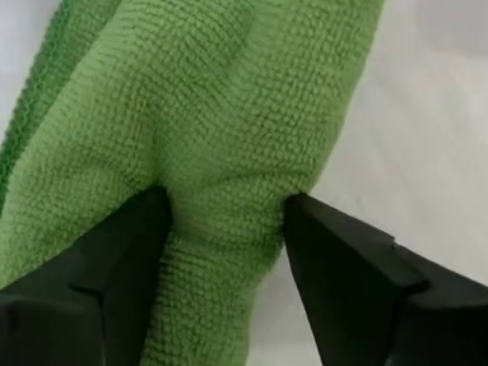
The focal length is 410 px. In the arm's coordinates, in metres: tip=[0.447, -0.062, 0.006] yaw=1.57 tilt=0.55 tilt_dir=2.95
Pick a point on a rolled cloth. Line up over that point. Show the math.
Rolled cloth: at (226, 183)
Spot straight below the gripper: (226, 215)
Gap right in the picture ≈ -0.003 m
Gap up in the picture ≈ 0.007 m
Picture right, in the arm's axes = (cos(yaw), sin(yaw)) = (cos(1.57), sin(1.57)) = (0.001, 1.000)
Picture up, in the arm's axes = (-sin(yaw), cos(yaw)) = (-1.000, 0.001)
Move = gap right × picture right + gap up × picture up = -0.003 × (0.001, 1.000) + 0.007 × (-1.000, 0.001) = (-0.007, -0.003) m
Goal = tip + move = (0.447, -0.062) + (-0.007, -0.003) = (0.440, -0.065) m
Length of the move = √((-0.007)² + (-0.003)²) = 0.008 m
Lined up already (within 0.02 m)? 0.008 < 0.02, so yes
